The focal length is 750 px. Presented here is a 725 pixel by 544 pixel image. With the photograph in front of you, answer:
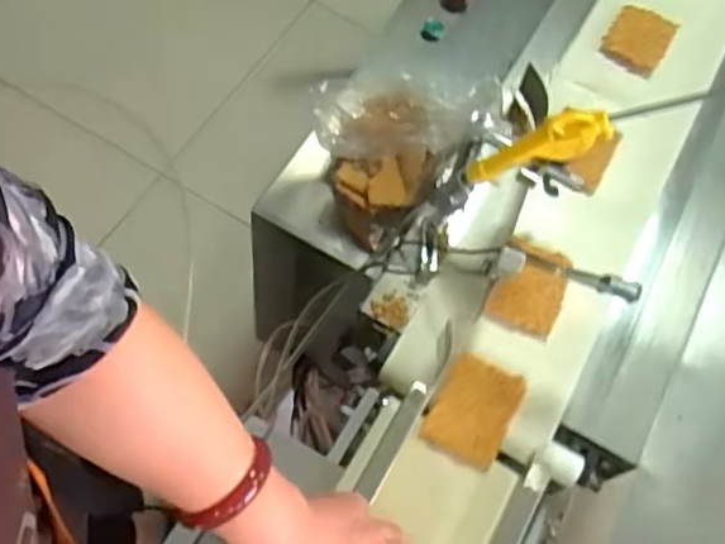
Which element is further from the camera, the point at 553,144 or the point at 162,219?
the point at 162,219

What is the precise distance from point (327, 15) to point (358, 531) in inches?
57.45

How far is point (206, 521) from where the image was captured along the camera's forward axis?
447 millimetres

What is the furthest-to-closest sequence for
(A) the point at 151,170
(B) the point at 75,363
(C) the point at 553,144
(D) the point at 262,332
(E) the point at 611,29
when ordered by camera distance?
(A) the point at 151,170 → (D) the point at 262,332 → (E) the point at 611,29 → (C) the point at 553,144 → (B) the point at 75,363

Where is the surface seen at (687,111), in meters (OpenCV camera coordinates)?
(0.355, -0.175, 0.812)

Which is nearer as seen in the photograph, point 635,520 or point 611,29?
point 635,520

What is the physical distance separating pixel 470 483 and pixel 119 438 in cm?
33.7

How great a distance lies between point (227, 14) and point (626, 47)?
4.107 ft

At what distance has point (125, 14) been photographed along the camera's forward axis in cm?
178.2

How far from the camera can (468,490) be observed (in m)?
0.64

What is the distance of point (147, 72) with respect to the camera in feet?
6.10

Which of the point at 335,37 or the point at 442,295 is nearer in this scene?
the point at 442,295

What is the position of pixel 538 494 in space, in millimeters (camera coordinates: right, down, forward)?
(148, 187, 627)

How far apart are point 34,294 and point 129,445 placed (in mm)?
124

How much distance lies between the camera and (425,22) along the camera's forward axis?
3.207 feet

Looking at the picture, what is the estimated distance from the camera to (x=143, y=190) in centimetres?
151.4

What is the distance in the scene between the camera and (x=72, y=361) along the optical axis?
14.30 inches

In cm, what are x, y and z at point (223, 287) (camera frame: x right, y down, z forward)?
(-29.5, 3.4, 158.7)

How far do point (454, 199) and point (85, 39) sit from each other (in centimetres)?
141.6

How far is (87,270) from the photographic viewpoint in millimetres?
363

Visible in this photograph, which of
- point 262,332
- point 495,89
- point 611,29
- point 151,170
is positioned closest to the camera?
point 495,89

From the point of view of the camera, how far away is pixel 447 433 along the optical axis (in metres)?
0.65

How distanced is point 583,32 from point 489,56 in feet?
0.39
